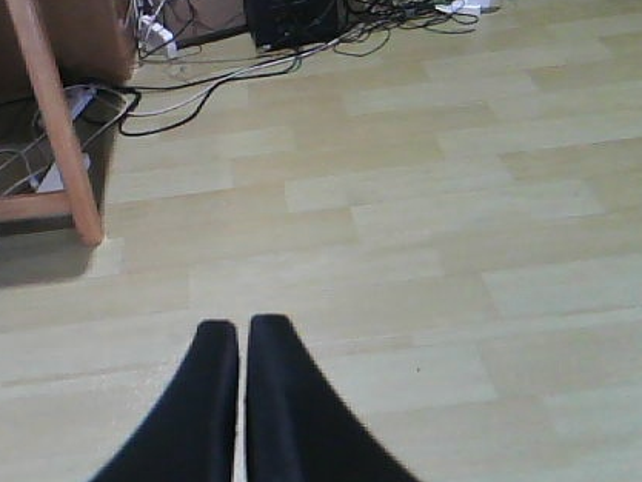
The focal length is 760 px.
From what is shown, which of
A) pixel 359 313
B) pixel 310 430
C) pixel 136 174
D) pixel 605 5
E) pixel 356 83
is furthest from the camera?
pixel 605 5

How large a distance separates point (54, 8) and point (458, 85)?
1.11m

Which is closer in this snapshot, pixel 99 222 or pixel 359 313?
pixel 359 313

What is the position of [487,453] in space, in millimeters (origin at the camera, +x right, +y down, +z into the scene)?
(234, 301, 1152)

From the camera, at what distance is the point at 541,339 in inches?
51.77

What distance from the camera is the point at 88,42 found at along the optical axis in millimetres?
2068

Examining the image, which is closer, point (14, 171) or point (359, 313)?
point (359, 313)

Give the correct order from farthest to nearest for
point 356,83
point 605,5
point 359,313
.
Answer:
point 605,5 > point 356,83 > point 359,313

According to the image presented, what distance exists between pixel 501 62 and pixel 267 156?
729 mm

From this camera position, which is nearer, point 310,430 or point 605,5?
point 310,430

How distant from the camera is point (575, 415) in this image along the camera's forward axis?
3.933 feet

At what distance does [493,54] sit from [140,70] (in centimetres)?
101.3

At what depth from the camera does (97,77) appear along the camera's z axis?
2137mm

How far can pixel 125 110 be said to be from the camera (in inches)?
79.34

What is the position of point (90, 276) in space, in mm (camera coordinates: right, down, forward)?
(-462, 73, 1497)

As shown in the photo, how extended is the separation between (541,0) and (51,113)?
63.48 inches

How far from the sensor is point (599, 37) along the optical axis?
2.15 meters

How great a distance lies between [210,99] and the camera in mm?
2041

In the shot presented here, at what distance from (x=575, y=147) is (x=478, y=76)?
0.39m

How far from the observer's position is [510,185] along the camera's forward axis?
1.65 metres

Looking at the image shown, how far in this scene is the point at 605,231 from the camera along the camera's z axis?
1516 millimetres

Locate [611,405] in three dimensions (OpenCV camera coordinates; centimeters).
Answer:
(42.6, 24.1, 120.9)

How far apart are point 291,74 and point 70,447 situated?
1261 mm
